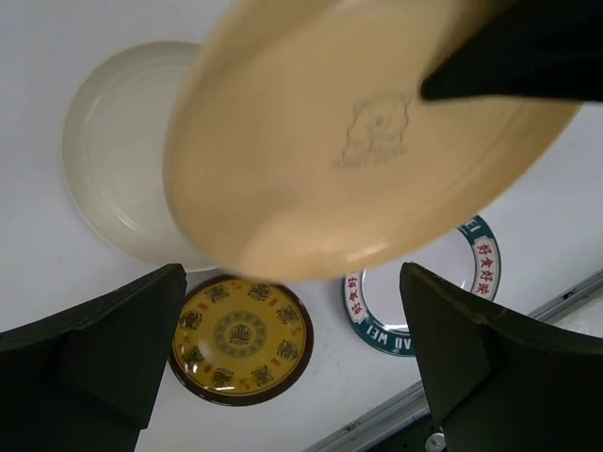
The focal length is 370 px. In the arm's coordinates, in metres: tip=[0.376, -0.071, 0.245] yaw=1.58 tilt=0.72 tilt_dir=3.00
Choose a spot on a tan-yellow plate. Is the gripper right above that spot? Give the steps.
Tan-yellow plate: at (367, 141)
Where the gripper would land: (269, 207)
Offset right in the image ≈ 0.044 m
Offset up in the image ≈ 0.054 m
Image right, in the arm's axes = (cos(yaw), sin(yaw)) = (cos(1.58), sin(1.58)) = (-0.009, 1.000)
Image up, in the arm's axes = (-sin(yaw), cos(yaw)) = (-1.000, -0.009)
Move = offset right × image right + offset up × image up = 0.044 × (-0.009, 1.000) + 0.054 × (-1.000, -0.009) = (-0.054, 0.044) m
Target = tip + move = (0.376, -0.071) + (-0.054, 0.044) = (0.322, -0.027) m
Distance to move = √((-0.054)² + 0.044²) = 0.070 m
Lined up (within 0.02 m)? 0.070 ≥ 0.02, so no
